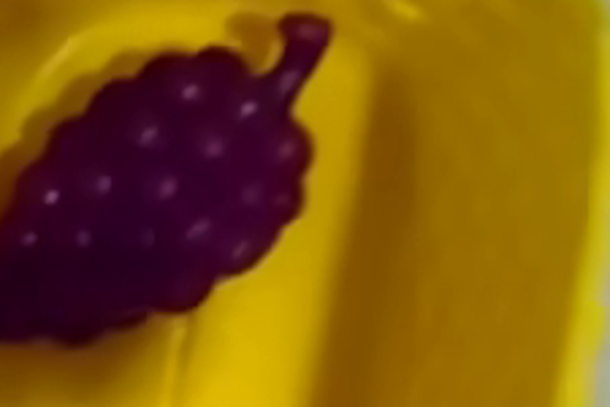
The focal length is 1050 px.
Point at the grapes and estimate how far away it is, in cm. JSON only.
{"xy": [145, 194], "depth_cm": 27.7}
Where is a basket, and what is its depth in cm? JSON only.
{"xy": [527, 194], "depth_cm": 26.3}
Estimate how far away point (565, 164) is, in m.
0.246
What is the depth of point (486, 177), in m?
0.285
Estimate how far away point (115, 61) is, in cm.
32.4
